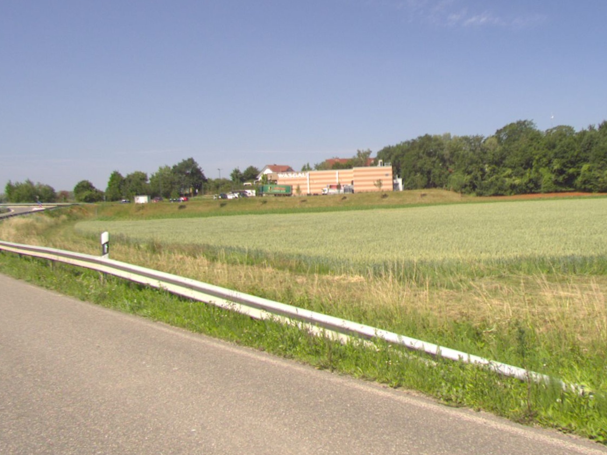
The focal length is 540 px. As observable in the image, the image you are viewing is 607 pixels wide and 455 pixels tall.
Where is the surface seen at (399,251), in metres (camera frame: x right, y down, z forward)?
(3.46, 0.84, 18.95)

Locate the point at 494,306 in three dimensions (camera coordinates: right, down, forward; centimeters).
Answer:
(432, 174, 1178)

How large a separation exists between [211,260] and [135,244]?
11.5 m

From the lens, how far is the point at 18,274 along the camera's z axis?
1601 cm

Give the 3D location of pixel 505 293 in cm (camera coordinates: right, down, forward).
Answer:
(516, 166, 1328)

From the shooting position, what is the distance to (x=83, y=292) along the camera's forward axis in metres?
11.5

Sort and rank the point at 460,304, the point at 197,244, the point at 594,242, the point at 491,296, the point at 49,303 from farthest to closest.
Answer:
the point at 197,244 > the point at 594,242 > the point at 491,296 > the point at 460,304 > the point at 49,303

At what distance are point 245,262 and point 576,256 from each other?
12285 millimetres

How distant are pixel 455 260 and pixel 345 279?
11.3 ft

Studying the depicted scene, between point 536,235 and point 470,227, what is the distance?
6.90m

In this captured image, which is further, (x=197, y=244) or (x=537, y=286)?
(x=197, y=244)

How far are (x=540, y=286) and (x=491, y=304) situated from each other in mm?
2682

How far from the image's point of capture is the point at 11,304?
1087cm

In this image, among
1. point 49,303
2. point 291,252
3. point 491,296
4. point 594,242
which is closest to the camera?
point 49,303

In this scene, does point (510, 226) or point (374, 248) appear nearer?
point (374, 248)

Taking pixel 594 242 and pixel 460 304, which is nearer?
pixel 460 304

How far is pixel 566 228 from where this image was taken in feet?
84.9

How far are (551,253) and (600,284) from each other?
2.35 m

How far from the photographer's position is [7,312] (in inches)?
384

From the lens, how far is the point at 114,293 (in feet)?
33.6

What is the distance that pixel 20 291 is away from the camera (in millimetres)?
12812

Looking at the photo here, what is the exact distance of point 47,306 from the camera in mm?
10325

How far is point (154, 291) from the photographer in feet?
34.5
